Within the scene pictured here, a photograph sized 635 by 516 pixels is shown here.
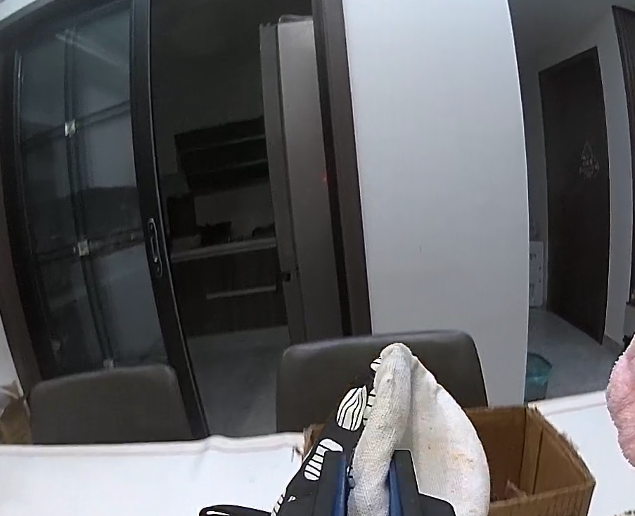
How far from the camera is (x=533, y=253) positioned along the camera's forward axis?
338.2cm

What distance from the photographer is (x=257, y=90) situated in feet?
11.105

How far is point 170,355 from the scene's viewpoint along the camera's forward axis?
160.9cm

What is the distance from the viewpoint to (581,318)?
2.809 meters

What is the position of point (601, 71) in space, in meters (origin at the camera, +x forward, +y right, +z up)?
(2.209, 1.757, 1.349)

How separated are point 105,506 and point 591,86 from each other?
3.281 meters

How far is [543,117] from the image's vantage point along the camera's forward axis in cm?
323.6

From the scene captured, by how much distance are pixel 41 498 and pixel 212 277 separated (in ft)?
9.754

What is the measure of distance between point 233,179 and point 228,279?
2.778 ft

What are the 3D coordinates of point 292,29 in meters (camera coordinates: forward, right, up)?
(1.530, -0.119, 0.906)

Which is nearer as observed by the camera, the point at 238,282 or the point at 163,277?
the point at 163,277

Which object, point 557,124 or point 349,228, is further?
point 557,124

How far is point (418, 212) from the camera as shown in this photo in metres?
1.415

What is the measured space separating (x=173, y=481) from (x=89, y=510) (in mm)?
143

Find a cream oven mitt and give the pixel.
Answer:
[427,453]

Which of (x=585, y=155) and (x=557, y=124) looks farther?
(x=557, y=124)

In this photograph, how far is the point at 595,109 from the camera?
7.884 ft

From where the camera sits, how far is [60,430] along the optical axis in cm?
71.1
